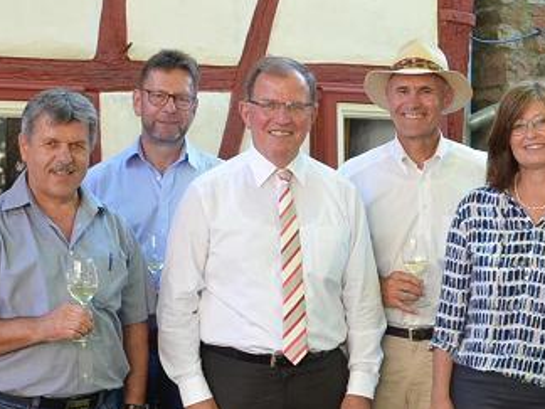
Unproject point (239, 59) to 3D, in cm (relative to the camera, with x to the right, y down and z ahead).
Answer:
(-18, -78, 622)

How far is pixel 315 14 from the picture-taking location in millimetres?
6455

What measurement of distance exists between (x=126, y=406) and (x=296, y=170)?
3.31 ft

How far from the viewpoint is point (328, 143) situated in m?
6.56

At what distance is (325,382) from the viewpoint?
4.00m

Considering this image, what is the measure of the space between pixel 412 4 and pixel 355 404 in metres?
3.36

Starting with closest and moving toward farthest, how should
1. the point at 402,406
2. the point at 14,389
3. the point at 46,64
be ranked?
1. the point at 14,389
2. the point at 402,406
3. the point at 46,64

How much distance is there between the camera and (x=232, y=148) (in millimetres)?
6135

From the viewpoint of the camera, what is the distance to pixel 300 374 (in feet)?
12.9

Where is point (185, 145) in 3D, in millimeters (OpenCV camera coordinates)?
(-353, -241, 4705)

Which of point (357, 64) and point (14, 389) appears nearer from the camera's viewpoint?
point (14, 389)

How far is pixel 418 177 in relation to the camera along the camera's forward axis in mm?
4432

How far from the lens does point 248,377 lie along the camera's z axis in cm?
390

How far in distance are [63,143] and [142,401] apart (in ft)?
3.11

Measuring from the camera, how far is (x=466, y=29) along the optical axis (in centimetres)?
692

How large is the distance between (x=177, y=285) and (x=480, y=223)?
3.48 feet

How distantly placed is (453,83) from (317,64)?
2009 millimetres

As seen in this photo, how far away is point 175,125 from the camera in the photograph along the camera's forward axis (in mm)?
4545

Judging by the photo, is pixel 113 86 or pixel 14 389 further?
pixel 113 86

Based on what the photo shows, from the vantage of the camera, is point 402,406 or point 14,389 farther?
point 402,406

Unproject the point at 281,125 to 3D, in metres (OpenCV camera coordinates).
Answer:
(0.03, -0.27, 3.98)

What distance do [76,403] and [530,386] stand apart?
1483 millimetres

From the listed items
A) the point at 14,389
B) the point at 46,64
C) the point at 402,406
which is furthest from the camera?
the point at 46,64
